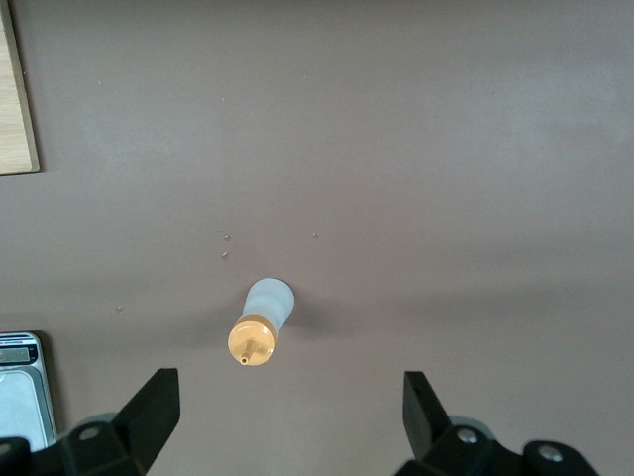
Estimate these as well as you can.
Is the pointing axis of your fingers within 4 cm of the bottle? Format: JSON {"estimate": false}
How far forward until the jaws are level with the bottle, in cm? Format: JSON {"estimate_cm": 32.0}
